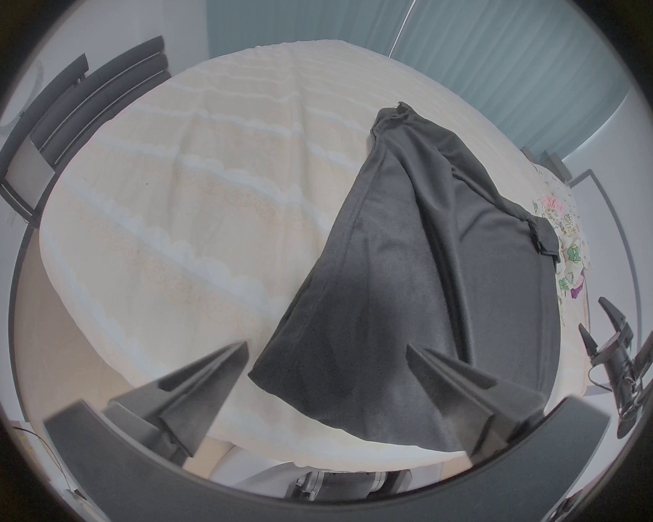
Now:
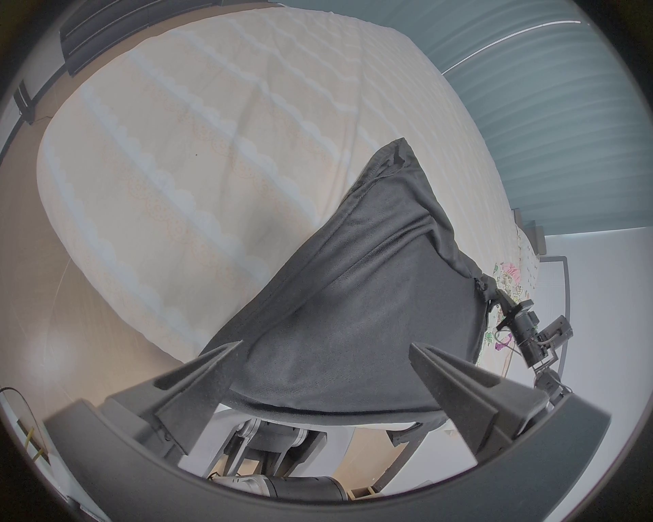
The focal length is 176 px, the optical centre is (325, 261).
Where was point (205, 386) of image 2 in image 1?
on the gripper
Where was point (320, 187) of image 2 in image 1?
[276, 164]
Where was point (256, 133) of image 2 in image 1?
[199, 146]
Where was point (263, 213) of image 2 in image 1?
[212, 208]
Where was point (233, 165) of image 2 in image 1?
[178, 178]
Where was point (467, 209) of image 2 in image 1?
[474, 152]
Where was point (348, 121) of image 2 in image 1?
[294, 107]
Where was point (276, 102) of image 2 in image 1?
[216, 118]
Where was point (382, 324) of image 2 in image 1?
[429, 308]
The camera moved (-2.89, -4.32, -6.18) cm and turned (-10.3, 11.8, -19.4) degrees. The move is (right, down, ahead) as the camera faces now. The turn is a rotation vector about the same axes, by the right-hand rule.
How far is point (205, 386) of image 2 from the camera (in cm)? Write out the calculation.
In image 1: it moves with the camera, so can't triangulate
Estimated depth: about 5.3 cm
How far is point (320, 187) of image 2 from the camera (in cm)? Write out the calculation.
In image 1: (276, 164)
Lens distortion: too large to triangulate
Estimated depth: about 17.3 cm
